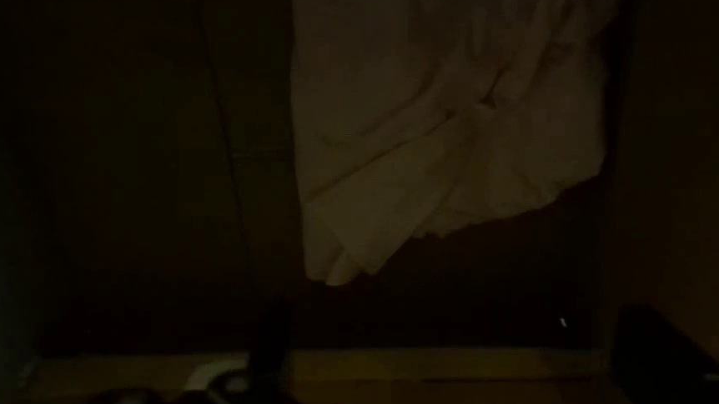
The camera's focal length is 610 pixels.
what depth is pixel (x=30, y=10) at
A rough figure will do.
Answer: 45 centimeters.
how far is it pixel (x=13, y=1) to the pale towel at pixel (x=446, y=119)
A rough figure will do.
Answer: 32 centimeters.
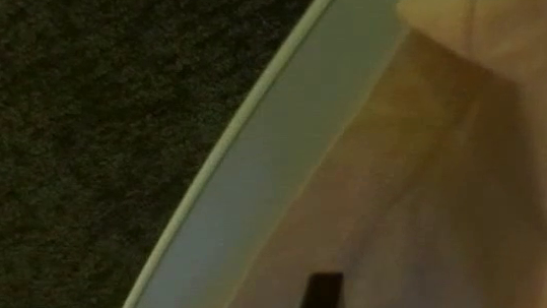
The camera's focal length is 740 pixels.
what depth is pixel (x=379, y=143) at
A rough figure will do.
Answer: 18 centimeters.
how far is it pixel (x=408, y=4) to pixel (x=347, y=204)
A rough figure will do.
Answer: 5 centimeters.
